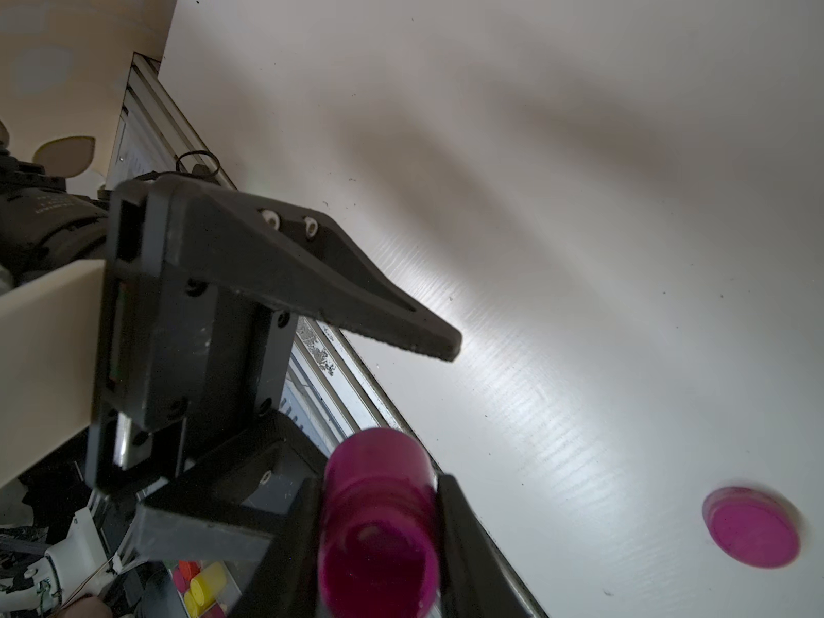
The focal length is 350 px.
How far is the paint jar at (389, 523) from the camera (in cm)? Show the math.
Actual size ≈ 2.7 cm
Edge pixels: (321, 523), (437, 523)
Size in the image = 437 - 321 = 116 px
Distance = focal length × actual size / size in the image = 350 × 2.7 / 116 = 8.1 cm
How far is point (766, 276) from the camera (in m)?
0.167
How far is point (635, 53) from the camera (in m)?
0.183
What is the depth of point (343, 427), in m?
0.322
